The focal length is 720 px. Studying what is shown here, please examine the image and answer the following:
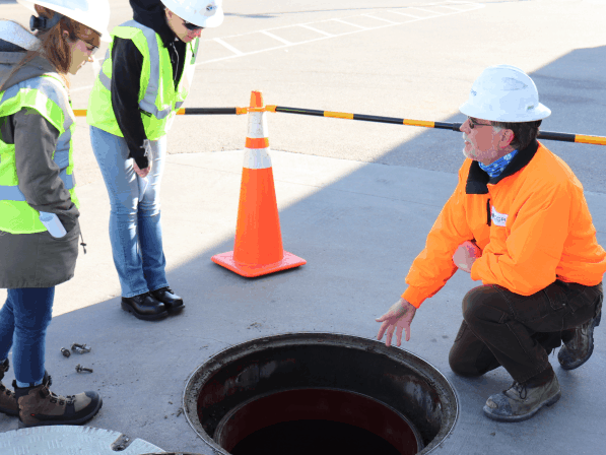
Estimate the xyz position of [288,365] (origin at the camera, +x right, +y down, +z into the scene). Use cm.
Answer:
(-7, 72, 373)

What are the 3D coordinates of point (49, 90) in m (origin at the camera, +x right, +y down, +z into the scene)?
(-0.89, -0.48, 2.53)

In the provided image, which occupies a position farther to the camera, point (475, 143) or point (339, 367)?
point (339, 367)

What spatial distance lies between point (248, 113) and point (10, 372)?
81.0 inches

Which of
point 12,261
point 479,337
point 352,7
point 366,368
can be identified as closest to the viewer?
point 12,261

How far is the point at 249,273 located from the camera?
176 inches

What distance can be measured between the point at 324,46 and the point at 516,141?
11604mm

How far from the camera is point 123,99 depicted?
11.8ft

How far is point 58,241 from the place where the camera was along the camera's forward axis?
274 cm

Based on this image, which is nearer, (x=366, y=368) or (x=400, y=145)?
(x=366, y=368)

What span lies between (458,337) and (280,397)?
1005mm

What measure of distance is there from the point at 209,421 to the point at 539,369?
1.56m

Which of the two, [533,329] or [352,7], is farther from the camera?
[352,7]

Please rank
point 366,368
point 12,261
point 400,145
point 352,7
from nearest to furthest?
point 12,261 < point 366,368 < point 400,145 < point 352,7

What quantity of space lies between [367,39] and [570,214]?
13.0 meters

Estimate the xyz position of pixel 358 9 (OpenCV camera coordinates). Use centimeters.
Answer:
(159, -620, 2052)

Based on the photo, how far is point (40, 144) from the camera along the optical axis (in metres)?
2.51

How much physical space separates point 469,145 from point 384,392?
1448mm

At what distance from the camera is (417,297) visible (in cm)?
315

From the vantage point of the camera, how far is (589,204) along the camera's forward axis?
227 inches

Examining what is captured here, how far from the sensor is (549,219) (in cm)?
278

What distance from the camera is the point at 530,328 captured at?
3.08m

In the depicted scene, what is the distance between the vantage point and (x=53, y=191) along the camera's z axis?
102 inches
